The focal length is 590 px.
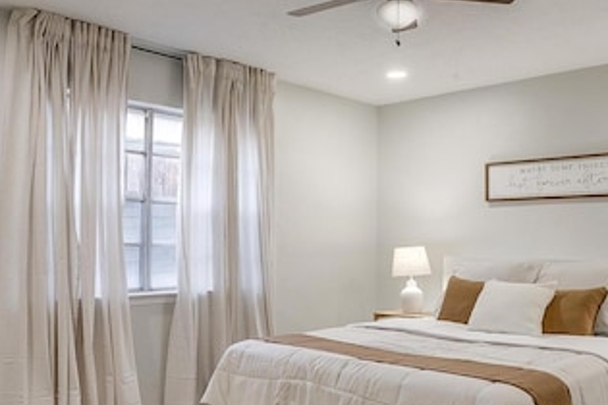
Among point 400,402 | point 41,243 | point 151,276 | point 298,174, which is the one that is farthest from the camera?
point 298,174

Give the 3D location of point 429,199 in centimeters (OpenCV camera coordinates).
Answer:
(111, -1, 527)

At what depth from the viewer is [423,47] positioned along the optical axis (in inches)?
156

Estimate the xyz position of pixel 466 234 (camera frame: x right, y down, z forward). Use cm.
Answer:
(137, 28, 499)

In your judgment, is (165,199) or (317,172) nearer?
(165,199)

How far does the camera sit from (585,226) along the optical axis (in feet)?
14.2

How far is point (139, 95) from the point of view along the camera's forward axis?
13.2ft

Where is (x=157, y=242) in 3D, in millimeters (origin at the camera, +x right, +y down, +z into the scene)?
(-1035, 288, 4172)

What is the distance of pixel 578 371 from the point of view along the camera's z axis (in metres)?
2.58

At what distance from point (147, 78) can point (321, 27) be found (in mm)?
1243

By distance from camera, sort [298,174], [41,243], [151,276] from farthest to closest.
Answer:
[298,174], [151,276], [41,243]

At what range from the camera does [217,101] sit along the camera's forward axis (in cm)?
433

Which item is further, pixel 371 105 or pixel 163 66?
pixel 371 105

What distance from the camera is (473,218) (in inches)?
195

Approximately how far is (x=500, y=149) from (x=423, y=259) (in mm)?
1081

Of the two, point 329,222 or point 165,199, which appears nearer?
point 165,199

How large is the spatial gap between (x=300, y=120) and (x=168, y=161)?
49.5 inches

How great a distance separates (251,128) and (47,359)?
7.11 feet

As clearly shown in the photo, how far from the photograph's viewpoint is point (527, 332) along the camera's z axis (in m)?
3.50

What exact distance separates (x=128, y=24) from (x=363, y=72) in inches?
69.3

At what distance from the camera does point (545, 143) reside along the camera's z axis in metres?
4.59

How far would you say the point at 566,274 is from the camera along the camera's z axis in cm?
388

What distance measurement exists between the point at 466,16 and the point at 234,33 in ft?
4.56
